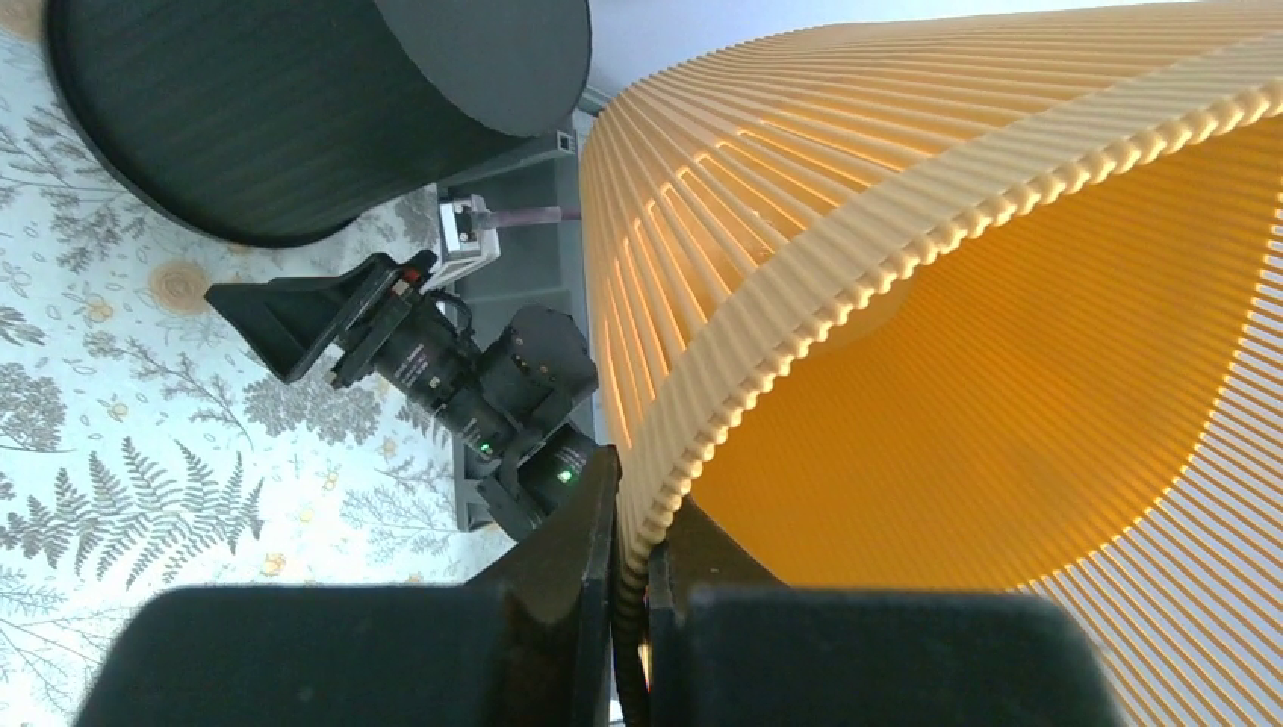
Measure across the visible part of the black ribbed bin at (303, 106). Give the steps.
Real size ≈ 30.8 cm
Edges: (76, 124), (562, 124)
Size in the image = 562 - 76 = 486 px
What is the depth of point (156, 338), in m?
0.449
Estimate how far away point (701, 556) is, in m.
0.083
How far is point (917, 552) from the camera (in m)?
0.208
